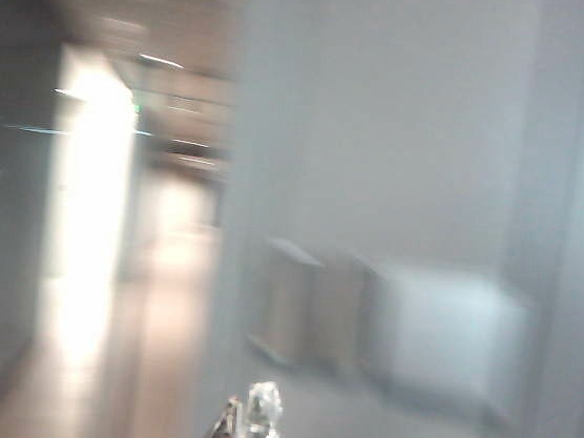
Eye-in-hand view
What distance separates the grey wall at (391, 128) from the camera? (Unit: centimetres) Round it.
36 centimetres.
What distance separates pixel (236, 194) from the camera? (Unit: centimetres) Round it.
40 centimetres.
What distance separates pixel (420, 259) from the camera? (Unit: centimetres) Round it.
35 centimetres.
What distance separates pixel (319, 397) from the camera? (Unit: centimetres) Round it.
38 centimetres.
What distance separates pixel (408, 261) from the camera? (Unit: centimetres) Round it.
35 centimetres.
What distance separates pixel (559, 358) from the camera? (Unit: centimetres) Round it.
33 centimetres.
